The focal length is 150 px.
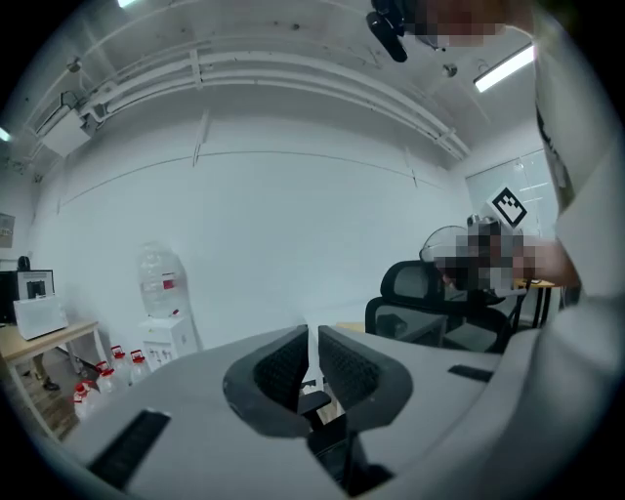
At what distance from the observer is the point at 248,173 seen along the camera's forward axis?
1175mm

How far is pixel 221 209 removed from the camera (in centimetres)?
109.2

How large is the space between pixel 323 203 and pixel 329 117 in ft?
4.138

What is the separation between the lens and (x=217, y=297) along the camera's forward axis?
1033mm

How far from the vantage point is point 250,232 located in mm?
1148

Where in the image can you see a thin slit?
[313,336]

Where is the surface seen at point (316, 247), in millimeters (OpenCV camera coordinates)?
(33, -27, 1290)

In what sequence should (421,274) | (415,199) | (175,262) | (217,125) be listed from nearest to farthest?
(421,274), (175,262), (217,125), (415,199)

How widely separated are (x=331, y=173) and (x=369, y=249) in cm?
87.2

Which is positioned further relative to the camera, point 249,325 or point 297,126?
point 297,126

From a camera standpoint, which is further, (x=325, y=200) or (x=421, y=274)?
(x=325, y=200)

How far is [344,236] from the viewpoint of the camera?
1.374m

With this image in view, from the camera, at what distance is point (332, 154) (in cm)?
143.1

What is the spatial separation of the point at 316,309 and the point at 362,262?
628 mm

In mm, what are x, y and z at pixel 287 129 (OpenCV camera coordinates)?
(-275, -1312, 1319)

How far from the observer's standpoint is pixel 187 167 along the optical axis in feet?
3.323

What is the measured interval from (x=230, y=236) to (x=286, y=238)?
0.458 metres

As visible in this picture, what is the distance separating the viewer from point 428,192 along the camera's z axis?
6.151ft
